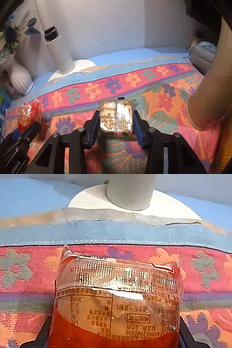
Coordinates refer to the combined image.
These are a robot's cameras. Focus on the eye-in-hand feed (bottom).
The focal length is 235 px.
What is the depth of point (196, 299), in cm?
17.0
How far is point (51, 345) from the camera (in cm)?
8.9
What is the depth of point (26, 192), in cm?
26.2
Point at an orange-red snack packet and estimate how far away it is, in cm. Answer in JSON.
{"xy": [115, 311], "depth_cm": 9.2}
